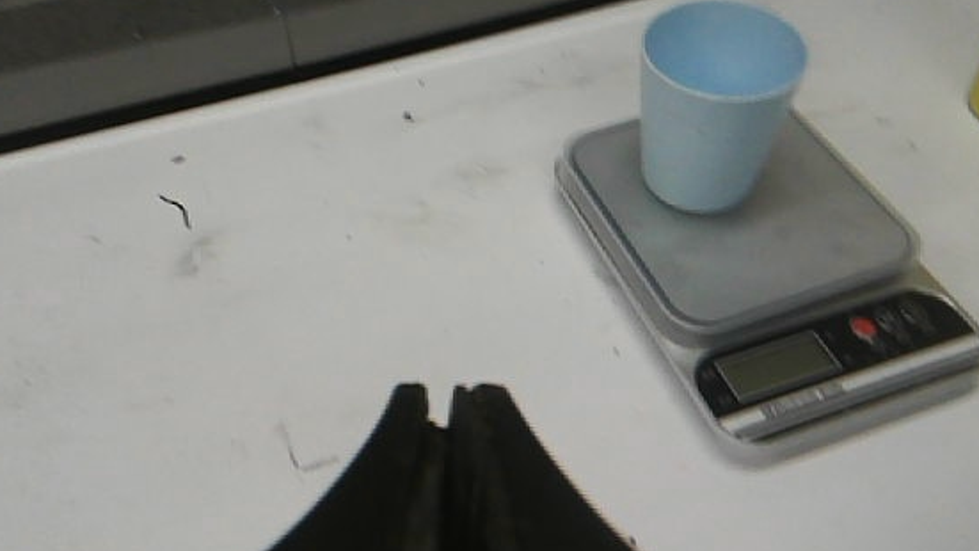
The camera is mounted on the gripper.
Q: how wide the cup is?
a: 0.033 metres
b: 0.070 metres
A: b
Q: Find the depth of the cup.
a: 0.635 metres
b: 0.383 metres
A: b
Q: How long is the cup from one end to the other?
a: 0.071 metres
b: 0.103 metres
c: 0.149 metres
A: b
